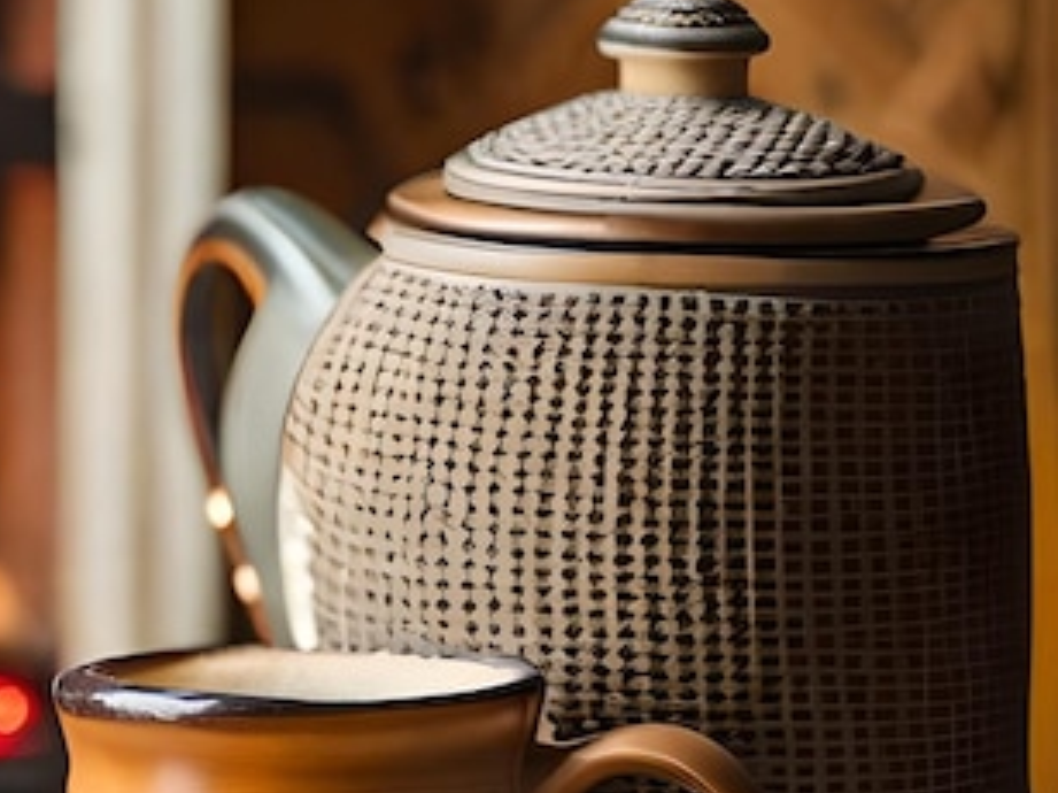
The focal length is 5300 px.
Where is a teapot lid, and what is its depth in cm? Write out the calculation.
Position in the image: (680, 125)
Edge pixels: (446, 160), (977, 201)
Span in the image = √((977 - 446)² + (201 - 160)²) = 533 px
Actual span ≈ 9.7 cm
Distance from the camera = focal length × actual span / span in the image = 5300 × 9.7 / 533 = 96.5 cm
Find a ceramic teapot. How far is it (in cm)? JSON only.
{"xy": [687, 560], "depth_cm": 93.7}
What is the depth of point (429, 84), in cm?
140.4
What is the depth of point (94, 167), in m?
1.361
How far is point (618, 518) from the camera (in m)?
0.940
